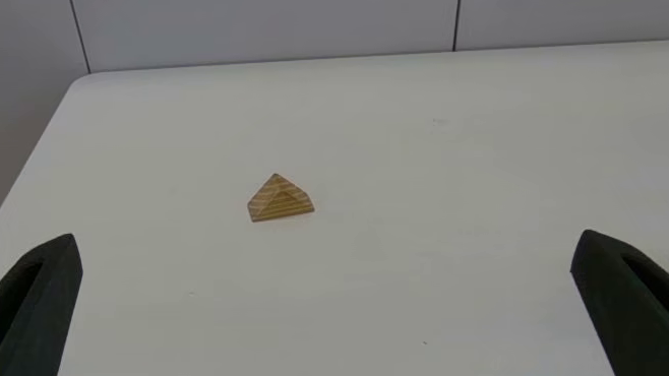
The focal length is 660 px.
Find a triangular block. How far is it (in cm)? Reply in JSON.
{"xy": [281, 199], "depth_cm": 49.3}
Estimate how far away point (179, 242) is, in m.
0.481
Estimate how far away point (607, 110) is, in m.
0.599
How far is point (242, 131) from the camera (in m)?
0.602
